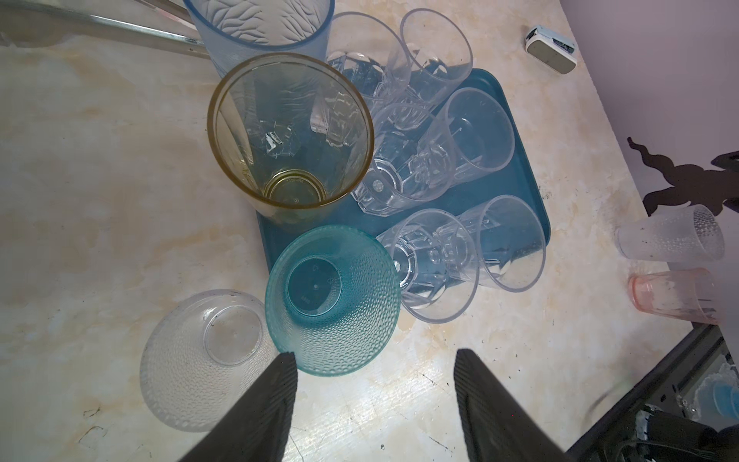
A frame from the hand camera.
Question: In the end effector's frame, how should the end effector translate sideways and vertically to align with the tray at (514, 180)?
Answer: Right by 211 millimetres, down by 35 millimetres.

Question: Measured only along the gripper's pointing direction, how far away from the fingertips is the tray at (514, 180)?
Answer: 307 millimetres.

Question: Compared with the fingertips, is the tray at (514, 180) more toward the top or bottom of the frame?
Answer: Top.

